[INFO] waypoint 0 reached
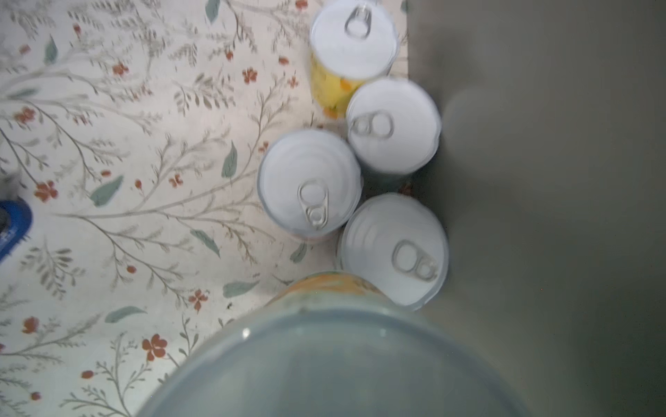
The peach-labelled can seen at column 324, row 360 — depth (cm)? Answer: 6.7 cm
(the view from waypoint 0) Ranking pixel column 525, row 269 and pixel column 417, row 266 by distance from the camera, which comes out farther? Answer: pixel column 417, row 266
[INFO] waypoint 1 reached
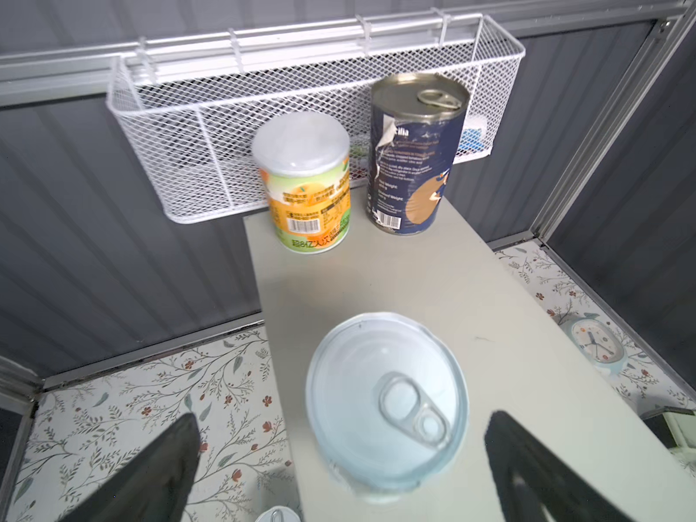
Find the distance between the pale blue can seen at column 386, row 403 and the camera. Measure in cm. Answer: 13.6 cm
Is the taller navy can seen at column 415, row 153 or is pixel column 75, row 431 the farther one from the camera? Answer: pixel column 75, row 431
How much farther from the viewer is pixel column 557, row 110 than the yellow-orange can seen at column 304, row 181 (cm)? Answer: 33.1 cm
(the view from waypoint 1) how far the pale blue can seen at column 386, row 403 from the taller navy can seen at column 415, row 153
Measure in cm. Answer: 16.5 cm
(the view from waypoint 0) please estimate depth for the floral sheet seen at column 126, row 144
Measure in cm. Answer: 22.2 cm
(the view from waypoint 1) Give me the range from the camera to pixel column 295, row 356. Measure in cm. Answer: 21.1 cm
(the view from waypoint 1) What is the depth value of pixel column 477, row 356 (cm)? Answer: 21.0 cm
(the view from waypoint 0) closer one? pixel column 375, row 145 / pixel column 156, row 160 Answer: pixel column 375, row 145
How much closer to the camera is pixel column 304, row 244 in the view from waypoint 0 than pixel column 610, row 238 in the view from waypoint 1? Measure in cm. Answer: 44.1 cm
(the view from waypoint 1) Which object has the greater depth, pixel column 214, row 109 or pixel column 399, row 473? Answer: pixel column 214, row 109
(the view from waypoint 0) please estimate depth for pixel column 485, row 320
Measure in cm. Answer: 13.0 cm
